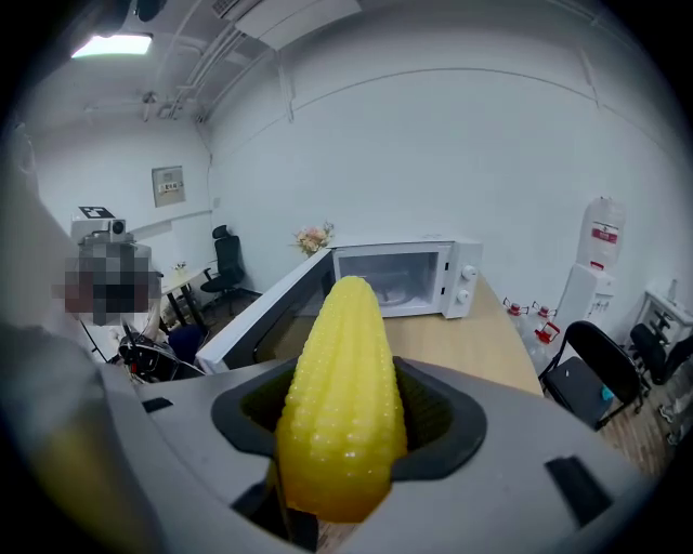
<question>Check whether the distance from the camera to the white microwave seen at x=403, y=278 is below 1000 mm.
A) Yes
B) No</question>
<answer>A)</answer>
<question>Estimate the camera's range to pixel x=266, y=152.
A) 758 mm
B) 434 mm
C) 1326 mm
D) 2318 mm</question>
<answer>C)</answer>
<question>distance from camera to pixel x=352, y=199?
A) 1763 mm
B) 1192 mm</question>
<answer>B)</answer>
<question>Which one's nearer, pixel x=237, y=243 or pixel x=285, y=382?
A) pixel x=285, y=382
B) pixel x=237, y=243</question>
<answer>A)</answer>
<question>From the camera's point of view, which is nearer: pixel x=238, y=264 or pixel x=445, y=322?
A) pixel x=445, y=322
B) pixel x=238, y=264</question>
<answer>A)</answer>
